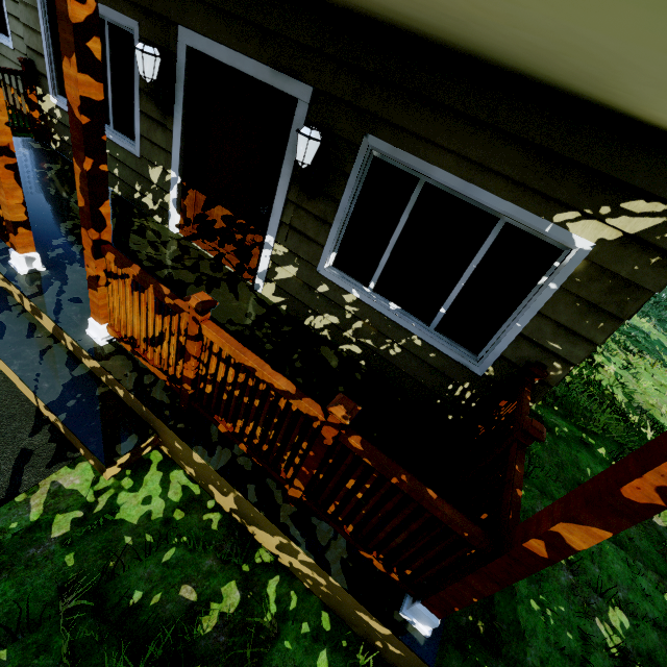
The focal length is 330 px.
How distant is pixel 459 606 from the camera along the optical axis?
72.3 inches

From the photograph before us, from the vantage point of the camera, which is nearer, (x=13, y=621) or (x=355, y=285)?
(x=13, y=621)

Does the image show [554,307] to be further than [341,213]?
No

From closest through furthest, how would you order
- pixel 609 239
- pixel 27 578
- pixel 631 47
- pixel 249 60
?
pixel 631 47 → pixel 27 578 → pixel 609 239 → pixel 249 60

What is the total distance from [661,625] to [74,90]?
6.06 metres

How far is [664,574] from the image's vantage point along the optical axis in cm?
352

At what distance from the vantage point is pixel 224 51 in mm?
3240

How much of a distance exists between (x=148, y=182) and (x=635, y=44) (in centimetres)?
506

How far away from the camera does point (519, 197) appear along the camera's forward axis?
8.24 ft

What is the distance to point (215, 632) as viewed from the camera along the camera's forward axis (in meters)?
2.06

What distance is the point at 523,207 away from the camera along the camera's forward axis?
2521 millimetres

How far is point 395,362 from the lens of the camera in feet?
11.9

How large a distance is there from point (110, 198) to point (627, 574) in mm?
7645

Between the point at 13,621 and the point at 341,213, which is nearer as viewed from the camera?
the point at 13,621

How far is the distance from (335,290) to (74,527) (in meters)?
2.87

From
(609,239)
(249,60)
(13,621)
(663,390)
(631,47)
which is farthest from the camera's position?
(663,390)

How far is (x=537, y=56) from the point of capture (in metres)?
1.66

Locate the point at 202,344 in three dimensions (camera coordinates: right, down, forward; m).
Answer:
(-0.89, 0.07, 2.28)

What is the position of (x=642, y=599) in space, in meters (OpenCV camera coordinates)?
(2.94, 2.53, 3.17)

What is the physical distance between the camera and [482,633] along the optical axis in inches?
99.1

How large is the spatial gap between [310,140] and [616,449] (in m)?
5.97

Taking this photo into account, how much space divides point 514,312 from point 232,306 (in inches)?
114

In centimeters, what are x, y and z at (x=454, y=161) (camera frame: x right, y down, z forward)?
(96, -136, 264)
